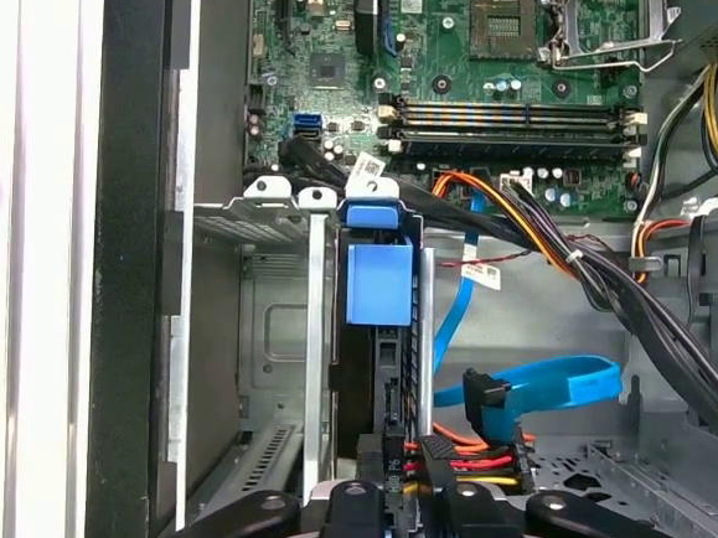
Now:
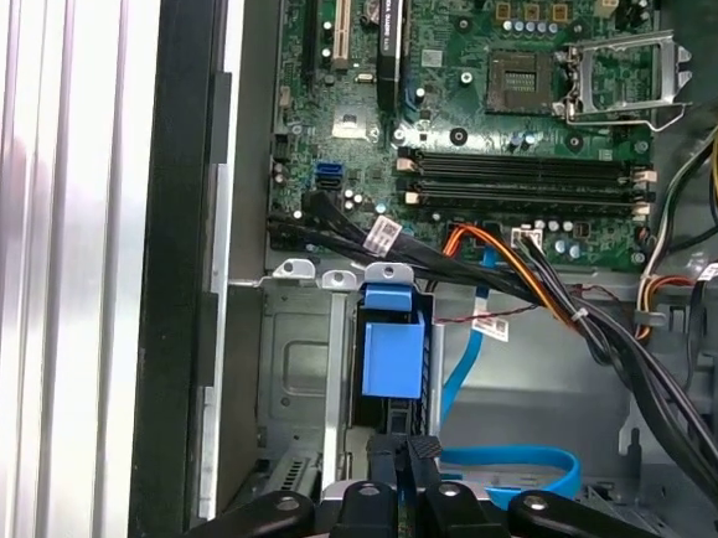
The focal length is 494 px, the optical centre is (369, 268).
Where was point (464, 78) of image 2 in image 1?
[445, 24]
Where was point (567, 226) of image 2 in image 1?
[556, 173]
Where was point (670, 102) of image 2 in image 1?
[659, 40]
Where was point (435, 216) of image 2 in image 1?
[420, 165]
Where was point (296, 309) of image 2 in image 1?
[277, 272]
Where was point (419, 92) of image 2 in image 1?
[400, 37]
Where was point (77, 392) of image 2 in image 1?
[44, 368]
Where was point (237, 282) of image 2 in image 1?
[205, 204]
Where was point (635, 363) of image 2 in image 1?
[636, 302]
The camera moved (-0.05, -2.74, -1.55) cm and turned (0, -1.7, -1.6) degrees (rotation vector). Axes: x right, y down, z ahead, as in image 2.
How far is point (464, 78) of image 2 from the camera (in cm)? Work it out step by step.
Same point in image 1: (445, 24)
Lens distortion: small
With the camera's turn undone = (445, 24) rotated by (0, 1.7, 1.6) degrees = (467, 25)
Shift in y = 25 - 78 = -53 px
Pixels from centre = 25 - 268 = -243 px
Depth = (focal length · move down - pixels from centre · move ahead) / shift = (494 · (-2.74) - (-243) · (-1.55)) / (-53) = (-1353.56 - 376.65) / (-53) = -1730.21 / (-53) = 32.6 cm
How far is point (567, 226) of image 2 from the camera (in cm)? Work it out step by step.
Same point in image 1: (556, 173)
Lens distortion: small
With the camera's turn undone = (556, 173) rotated by (0, 1.7, 1.6) degrees = (576, 177)
Shift in y = 177 - 226 = -49 px
Pixels from centre = 177 - 268 = -91 px
Depth = (focal length · move down - pixels from centre · move ahead) / shift = (494 · (-2.74) - (-91) · (-1.55)) / (-49) = (-1353.56 - 141.05) / (-49) = -1494.61 / (-49) = 30.5 cm
